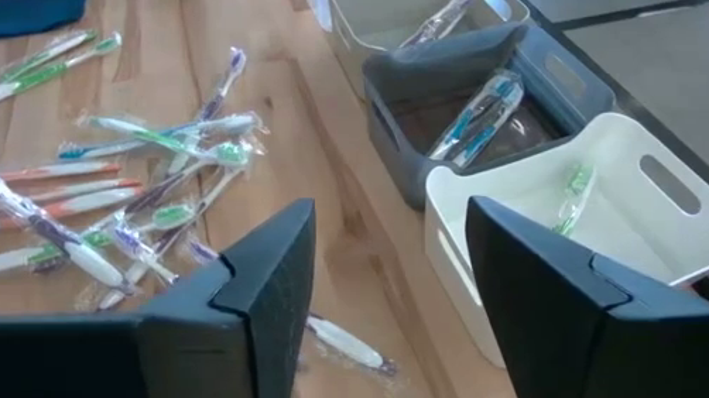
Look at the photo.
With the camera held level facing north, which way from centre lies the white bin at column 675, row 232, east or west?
east
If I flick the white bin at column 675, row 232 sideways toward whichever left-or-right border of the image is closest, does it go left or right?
right
